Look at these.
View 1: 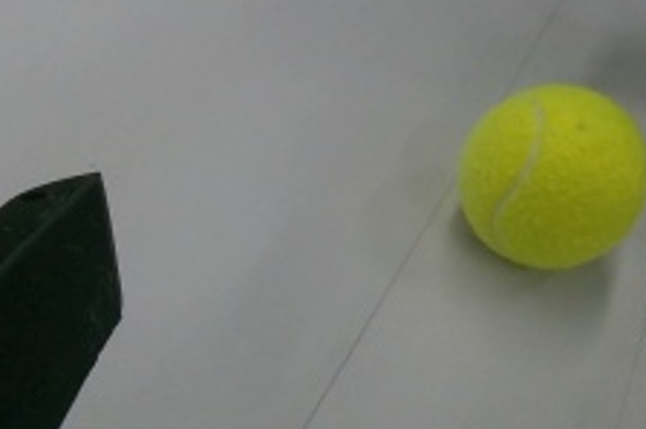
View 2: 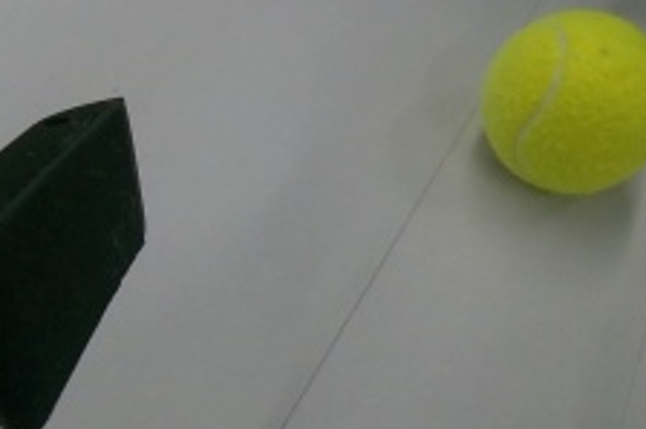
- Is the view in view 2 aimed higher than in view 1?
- No
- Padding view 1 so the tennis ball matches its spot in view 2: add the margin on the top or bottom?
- Bottom
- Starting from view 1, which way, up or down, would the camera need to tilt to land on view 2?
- Down
